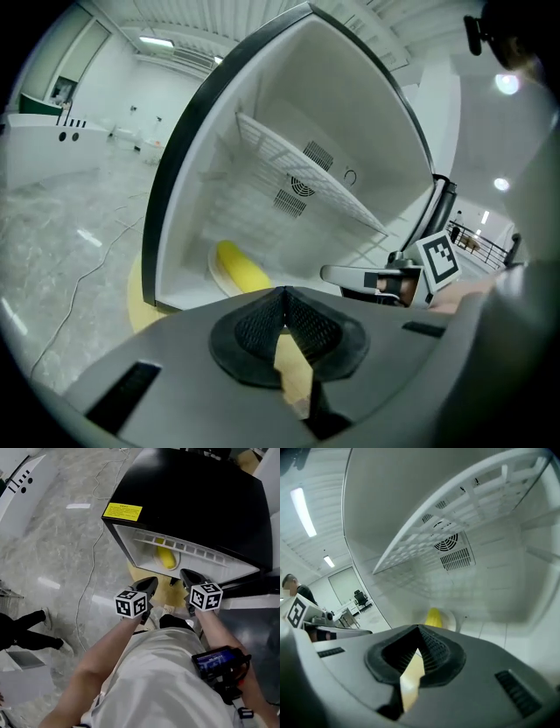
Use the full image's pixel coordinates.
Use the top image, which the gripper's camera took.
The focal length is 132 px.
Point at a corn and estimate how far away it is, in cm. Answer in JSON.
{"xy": [242, 266], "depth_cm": 24.2}
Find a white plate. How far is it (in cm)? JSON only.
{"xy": [217, 279], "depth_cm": 22.6}
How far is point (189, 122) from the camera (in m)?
0.079
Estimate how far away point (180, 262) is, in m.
0.182
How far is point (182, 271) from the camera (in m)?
0.189
